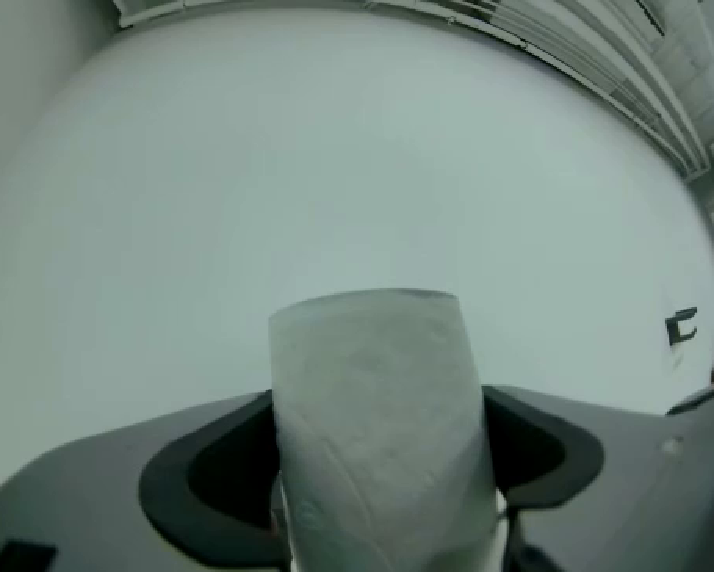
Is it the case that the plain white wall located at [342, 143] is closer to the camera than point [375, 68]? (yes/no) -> yes
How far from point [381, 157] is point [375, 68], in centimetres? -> 35 centimetres
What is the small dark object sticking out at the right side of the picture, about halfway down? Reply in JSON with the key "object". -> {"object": "black hook or bracket"}
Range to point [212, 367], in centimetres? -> 25 centimetres
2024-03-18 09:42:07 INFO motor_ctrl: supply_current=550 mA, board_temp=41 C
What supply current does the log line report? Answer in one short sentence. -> The supply current is 550 mA.
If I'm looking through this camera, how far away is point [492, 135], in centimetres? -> 44 centimetres
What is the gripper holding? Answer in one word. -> Roll
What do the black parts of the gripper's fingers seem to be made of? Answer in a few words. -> Rubber or plastic
